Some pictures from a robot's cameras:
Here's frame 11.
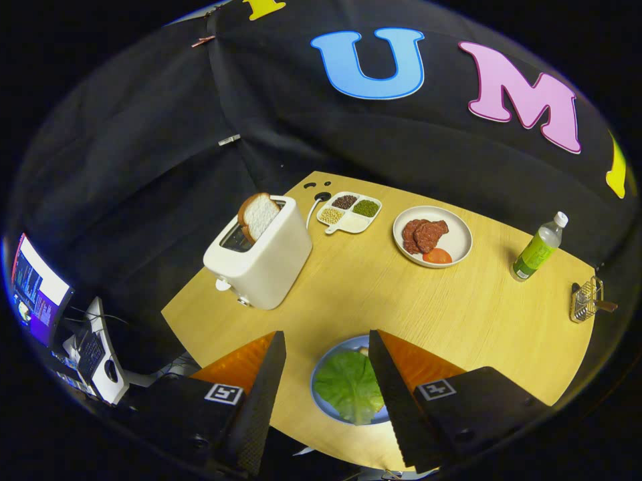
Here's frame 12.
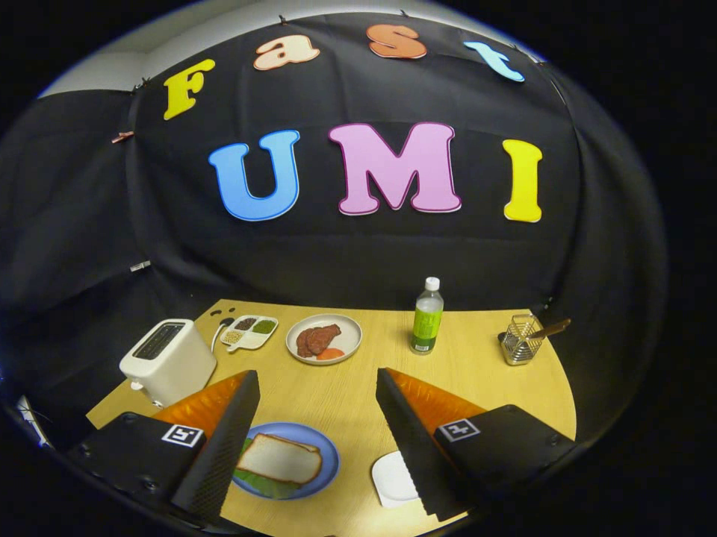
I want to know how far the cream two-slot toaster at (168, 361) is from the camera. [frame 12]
Roughly 333 millimeters.

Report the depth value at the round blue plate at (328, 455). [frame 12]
The round blue plate at (328, 455) sits about 292 millimeters away.

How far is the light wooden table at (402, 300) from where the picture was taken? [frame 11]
405 millimeters.

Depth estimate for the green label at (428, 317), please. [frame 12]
Looks like 512 millimeters.

